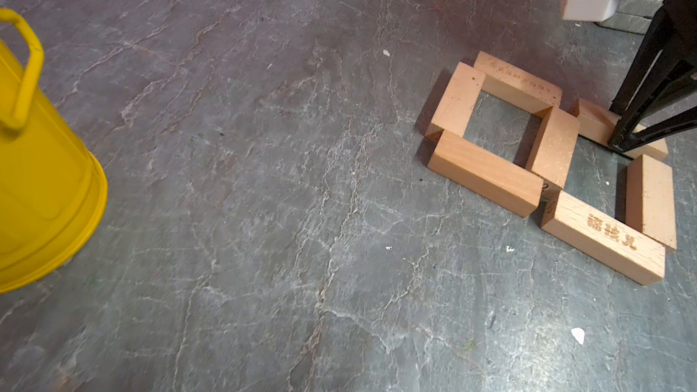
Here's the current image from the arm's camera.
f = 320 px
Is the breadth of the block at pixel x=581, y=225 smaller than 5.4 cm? Yes.
